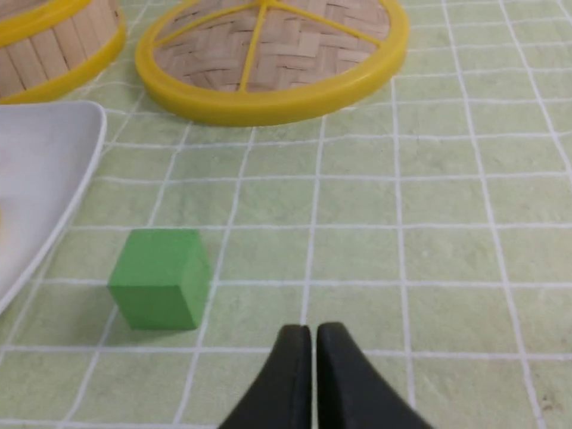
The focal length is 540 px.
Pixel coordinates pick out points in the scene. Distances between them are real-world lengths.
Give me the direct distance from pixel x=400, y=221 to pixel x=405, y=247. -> Roughly 0.8 inches in a straight line.
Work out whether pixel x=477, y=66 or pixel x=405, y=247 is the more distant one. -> Pixel x=477, y=66 is the more distant one.
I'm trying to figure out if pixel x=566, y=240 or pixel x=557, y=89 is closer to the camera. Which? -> Pixel x=566, y=240 is closest.
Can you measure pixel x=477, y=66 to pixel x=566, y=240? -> Best guess: 7.2 inches.
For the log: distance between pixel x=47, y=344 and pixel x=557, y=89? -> About 14.1 inches apart.
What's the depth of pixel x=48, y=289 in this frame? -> Looks like 11.5 inches.
